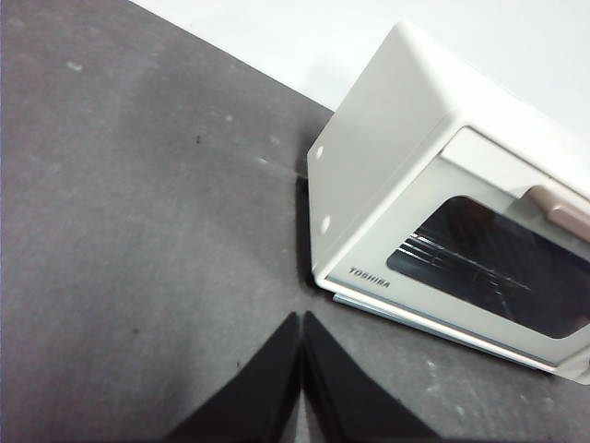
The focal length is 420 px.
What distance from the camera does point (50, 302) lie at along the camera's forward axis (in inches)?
10.28

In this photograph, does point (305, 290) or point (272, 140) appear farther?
point (272, 140)

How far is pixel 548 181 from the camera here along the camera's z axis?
0.953 feet

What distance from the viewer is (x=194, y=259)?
1.131 ft

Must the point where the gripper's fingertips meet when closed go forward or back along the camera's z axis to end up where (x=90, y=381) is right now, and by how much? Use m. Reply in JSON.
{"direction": "forward", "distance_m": 0.119}

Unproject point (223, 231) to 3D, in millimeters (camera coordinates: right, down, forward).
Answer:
(-73, 8, 387)

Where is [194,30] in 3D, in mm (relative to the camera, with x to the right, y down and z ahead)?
(-169, -299, 658)

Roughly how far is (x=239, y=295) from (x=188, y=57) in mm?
407

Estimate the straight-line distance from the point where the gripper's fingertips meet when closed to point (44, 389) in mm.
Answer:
185

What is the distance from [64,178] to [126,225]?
62mm

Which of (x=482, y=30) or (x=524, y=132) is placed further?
(x=482, y=30)

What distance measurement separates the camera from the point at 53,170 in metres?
0.335

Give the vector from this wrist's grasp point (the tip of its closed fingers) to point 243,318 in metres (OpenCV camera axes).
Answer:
(-0.047, 0.046, 0.206)

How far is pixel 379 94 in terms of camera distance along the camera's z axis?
14.96 inches

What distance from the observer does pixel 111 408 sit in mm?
238

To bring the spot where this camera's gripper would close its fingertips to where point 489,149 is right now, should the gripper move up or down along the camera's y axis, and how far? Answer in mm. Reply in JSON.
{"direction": "up", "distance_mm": 77}

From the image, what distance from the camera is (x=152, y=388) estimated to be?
0.845 feet

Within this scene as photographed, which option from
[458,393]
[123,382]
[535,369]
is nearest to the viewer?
[123,382]

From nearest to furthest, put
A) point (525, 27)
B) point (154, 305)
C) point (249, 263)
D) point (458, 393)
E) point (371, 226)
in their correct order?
point (154, 305), point (371, 226), point (249, 263), point (458, 393), point (525, 27)

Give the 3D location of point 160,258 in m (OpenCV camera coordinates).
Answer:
(-0.110, 0.029, 0.328)

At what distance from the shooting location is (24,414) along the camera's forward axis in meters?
0.214

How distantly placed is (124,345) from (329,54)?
1.844 ft

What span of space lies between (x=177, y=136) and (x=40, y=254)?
213 millimetres

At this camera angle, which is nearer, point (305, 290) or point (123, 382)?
point (123, 382)

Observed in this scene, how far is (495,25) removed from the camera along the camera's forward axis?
2.122 feet

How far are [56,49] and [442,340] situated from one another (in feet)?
1.689

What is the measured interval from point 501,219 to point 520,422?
23.5 centimetres
